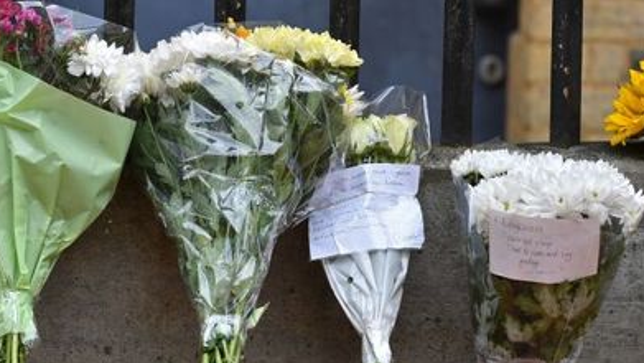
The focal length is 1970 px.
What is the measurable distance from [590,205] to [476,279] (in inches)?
11.1

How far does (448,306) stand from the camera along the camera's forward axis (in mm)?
4030

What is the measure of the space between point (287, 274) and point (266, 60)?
512 millimetres

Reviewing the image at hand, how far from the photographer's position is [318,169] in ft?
12.5

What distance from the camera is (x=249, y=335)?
400 cm

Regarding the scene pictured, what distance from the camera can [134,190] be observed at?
12.9 feet

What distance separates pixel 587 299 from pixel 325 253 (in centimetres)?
51

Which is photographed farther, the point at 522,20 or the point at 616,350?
the point at 522,20

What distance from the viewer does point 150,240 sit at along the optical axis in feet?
13.0

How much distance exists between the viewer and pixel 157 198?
3754 mm

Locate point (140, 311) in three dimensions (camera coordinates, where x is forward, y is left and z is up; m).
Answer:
(3.97, 0.37, -0.26)

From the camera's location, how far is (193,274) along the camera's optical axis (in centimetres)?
371

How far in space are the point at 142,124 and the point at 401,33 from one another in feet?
10.7

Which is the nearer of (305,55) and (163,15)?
(305,55)

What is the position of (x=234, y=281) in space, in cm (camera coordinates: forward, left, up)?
(368, 16, -19)

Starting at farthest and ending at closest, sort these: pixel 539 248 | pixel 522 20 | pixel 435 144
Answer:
pixel 522 20 → pixel 435 144 → pixel 539 248

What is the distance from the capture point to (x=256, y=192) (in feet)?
12.0

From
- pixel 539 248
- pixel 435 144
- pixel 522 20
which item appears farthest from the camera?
pixel 522 20

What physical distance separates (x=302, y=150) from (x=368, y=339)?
388mm

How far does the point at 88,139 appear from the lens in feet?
12.2

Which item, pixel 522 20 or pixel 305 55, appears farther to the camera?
pixel 522 20

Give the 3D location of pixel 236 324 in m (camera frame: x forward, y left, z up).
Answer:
(3.68, 0.16, -0.27)

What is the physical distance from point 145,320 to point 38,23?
2.15ft
